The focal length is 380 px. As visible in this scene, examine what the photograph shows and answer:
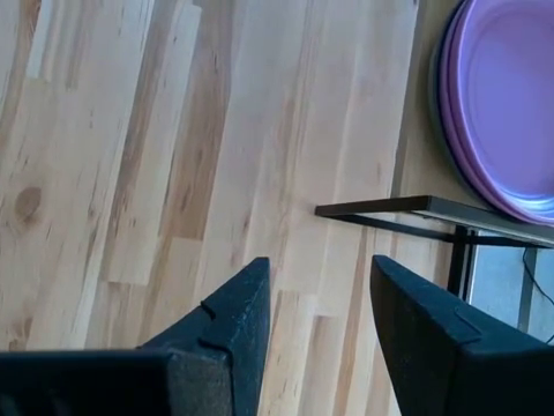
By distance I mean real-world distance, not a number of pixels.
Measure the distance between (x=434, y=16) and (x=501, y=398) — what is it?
315 millimetres

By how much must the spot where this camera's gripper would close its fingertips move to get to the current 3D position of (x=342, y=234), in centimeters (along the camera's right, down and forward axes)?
(6.1, 1.1, 32.0)

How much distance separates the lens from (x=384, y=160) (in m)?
0.449

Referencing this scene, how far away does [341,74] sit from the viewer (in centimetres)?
43.0

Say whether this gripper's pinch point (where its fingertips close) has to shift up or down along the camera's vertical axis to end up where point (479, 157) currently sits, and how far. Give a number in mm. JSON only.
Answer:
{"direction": "up", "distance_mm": 53}

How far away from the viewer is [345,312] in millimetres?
429

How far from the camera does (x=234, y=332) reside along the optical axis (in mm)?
64

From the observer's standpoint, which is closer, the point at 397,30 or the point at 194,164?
the point at 194,164

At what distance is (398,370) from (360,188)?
36.3 centimetres

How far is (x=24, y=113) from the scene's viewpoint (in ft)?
1.074

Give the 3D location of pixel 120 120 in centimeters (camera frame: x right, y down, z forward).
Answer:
(-14.6, -8.1, 35.3)

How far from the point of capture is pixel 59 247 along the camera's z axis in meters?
0.335

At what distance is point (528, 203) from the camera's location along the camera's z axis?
10.86 inches

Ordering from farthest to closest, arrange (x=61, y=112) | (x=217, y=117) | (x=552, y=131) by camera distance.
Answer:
(x=217, y=117)
(x=61, y=112)
(x=552, y=131)

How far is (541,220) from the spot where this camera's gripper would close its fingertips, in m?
0.242

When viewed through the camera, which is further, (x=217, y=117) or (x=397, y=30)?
(x=397, y=30)

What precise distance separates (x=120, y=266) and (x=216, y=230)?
0.095 metres

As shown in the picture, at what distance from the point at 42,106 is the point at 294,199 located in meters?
0.251

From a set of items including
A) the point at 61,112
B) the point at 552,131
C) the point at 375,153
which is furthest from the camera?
the point at 375,153

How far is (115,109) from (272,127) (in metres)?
0.154

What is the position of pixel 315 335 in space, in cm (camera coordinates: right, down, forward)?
(4.3, 14.2, 41.6)

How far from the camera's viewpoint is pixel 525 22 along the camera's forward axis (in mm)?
289

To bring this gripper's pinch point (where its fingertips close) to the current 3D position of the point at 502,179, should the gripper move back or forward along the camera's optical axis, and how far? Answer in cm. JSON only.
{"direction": "forward", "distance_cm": 17.1}

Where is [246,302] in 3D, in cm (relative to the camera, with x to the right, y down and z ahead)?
(-0.6, 1.9, 7.5)

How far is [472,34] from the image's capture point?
0.869 ft

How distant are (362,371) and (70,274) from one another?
12.96 inches

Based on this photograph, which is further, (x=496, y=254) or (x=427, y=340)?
(x=496, y=254)
